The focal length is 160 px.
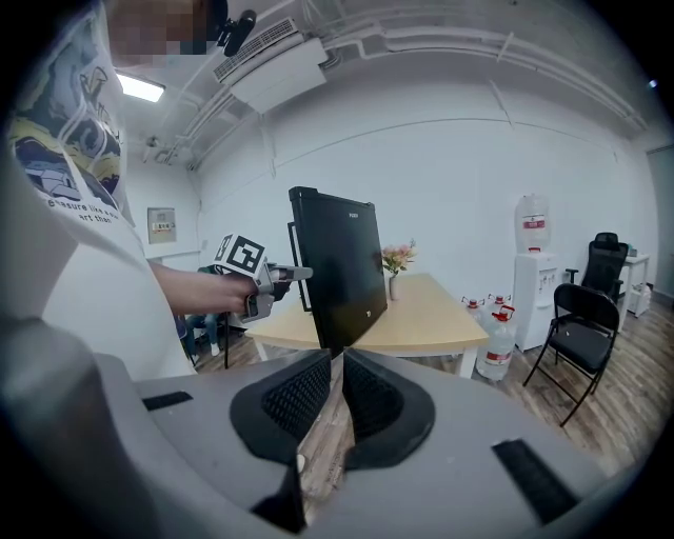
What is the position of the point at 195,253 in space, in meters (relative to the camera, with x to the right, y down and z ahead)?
(-2.427, -0.301, 2.178)

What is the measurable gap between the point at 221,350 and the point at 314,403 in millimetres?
2567

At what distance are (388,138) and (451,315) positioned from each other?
5.029 ft

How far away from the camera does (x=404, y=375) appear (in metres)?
0.072

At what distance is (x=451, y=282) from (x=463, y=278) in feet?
0.396

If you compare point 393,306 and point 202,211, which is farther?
point 202,211

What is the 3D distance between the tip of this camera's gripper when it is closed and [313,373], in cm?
2.5

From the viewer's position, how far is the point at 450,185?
1.096m

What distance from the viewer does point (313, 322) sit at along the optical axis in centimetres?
72.7

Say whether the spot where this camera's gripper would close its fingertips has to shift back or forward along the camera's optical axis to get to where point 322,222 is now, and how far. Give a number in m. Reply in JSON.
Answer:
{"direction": "forward", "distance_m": 0.305}

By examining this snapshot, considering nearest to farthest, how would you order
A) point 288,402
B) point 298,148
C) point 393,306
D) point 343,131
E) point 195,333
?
point 288,402, point 393,306, point 343,131, point 298,148, point 195,333

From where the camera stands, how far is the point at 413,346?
0.443 metres

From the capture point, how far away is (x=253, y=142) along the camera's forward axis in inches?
64.17

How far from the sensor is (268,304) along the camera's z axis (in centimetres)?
29.7

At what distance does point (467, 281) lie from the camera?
1165mm

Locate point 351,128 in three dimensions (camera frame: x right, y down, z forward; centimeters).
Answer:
(13.1, -140.3, 126.8)

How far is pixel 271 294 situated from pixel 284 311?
2.215 feet

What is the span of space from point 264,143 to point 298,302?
194.5 cm

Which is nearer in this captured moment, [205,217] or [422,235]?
[422,235]

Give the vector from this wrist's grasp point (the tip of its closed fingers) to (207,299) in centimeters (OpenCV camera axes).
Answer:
(-22.1, -0.3, 12.6)

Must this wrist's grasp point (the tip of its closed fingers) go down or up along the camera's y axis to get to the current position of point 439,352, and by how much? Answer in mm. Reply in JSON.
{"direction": "down", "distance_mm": 204}

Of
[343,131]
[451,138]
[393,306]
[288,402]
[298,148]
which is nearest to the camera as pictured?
[288,402]

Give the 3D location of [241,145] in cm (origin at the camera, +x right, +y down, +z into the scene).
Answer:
(-134.9, -175.6, 169.5)

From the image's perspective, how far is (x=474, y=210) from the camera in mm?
1059

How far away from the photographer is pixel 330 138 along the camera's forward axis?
1.352 metres

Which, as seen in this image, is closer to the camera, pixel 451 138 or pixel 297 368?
pixel 297 368

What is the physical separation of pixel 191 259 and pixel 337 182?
2.618 m
